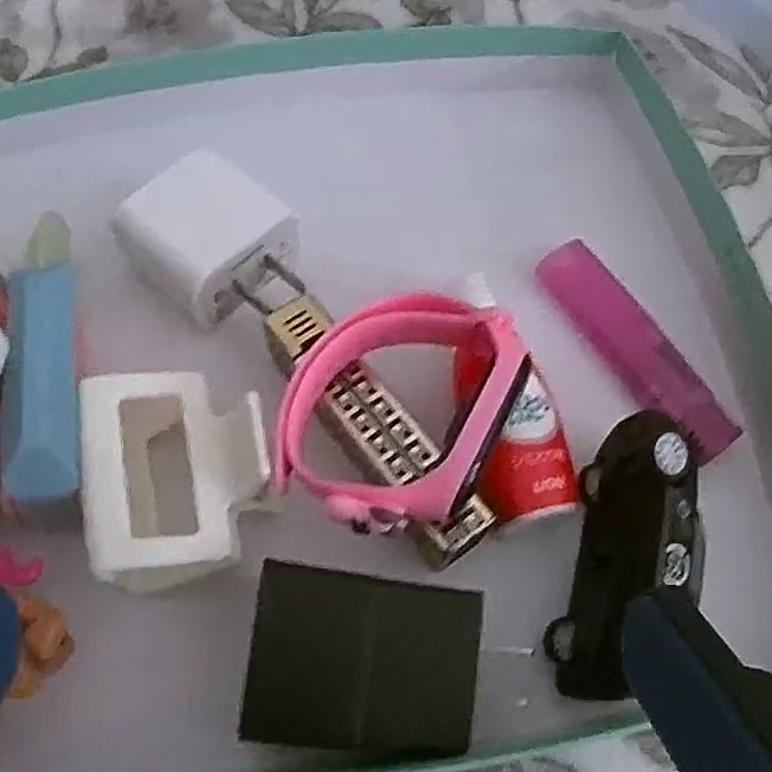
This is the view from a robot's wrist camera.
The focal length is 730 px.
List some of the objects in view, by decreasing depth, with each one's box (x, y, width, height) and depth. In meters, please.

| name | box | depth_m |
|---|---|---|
| white power adapter | [112, 150, 186, 179] | 0.206 |
| pink wristband | [272, 292, 257, 241] | 0.175 |
| white plastic holder | [79, 372, 193, 220] | 0.175 |
| red and white tube | [452, 274, 128, 254] | 0.171 |
| black box | [238, 559, 245, 199] | 0.149 |

